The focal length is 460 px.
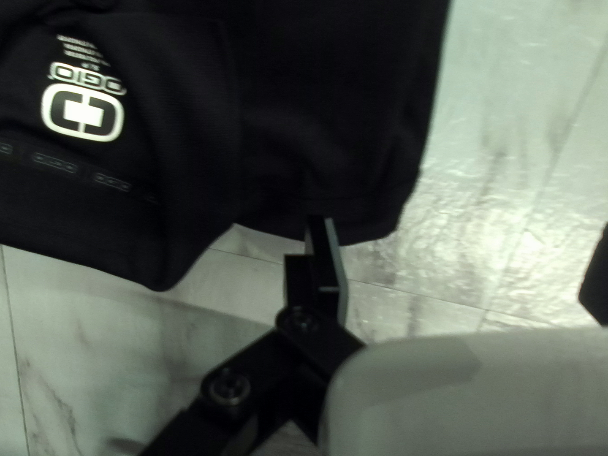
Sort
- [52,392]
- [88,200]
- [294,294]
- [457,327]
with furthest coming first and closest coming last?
1. [52,392]
2. [457,327]
3. [88,200]
4. [294,294]

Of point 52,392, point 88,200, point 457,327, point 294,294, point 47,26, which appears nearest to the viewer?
point 294,294

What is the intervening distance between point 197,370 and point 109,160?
15.9 cm

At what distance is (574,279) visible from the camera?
259 millimetres

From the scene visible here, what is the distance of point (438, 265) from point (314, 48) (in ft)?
0.45

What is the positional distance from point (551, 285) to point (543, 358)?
0.21 metres

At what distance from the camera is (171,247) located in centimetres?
24.3

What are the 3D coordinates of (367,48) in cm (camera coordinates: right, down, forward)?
(2.7, -7.8, 20.2)

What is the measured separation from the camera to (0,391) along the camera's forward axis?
1.133ft

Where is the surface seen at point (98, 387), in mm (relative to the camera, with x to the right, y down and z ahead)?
(-157, 121, 332)

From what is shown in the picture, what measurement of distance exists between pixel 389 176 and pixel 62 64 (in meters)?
0.17

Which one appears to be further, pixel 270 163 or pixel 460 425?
pixel 270 163

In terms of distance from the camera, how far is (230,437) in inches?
3.32

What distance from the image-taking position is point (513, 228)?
0.25 meters

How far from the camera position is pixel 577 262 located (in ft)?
0.84

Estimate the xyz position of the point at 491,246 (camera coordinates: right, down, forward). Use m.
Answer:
(0.101, 0.010, 0.256)

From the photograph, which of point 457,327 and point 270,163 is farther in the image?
point 457,327

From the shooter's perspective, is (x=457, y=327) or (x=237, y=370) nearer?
(x=237, y=370)

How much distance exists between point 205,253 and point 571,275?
20.6cm

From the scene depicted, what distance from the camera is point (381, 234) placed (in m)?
0.24

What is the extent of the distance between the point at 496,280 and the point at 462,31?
0.13m

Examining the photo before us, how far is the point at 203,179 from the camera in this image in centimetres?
22.6

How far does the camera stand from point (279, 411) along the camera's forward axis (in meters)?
0.10
